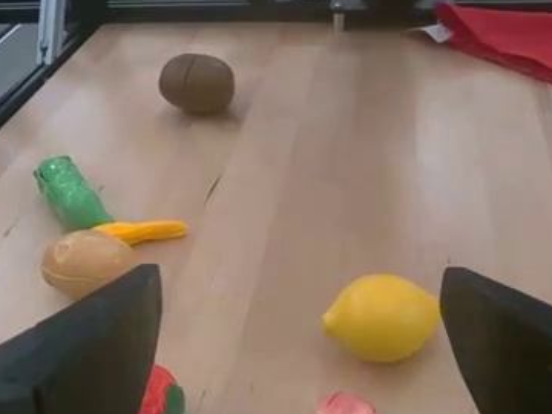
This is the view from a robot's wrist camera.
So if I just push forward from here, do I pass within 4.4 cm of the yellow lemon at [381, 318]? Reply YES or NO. NO
